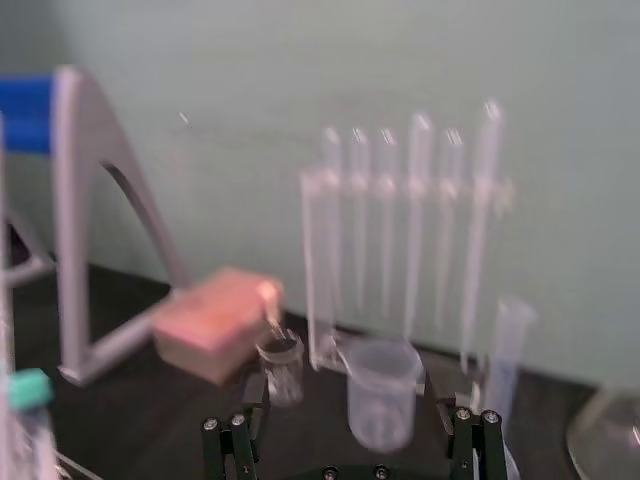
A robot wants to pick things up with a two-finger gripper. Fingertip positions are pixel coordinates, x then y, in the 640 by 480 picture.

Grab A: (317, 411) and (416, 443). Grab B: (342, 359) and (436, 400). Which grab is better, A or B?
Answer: B

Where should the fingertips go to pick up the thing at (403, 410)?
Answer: [[340, 400], [422, 374]]

